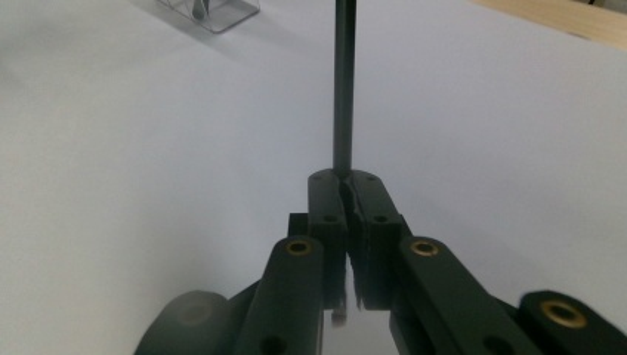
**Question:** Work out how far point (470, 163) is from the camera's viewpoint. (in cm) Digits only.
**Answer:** 20.0

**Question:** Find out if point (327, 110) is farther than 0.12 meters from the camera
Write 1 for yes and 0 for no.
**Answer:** 1

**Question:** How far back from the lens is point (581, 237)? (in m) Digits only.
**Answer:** 0.167

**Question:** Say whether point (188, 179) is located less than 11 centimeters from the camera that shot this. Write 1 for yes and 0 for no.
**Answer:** 0

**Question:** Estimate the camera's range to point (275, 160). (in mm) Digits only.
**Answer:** 212

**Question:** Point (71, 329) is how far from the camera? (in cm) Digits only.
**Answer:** 16.0

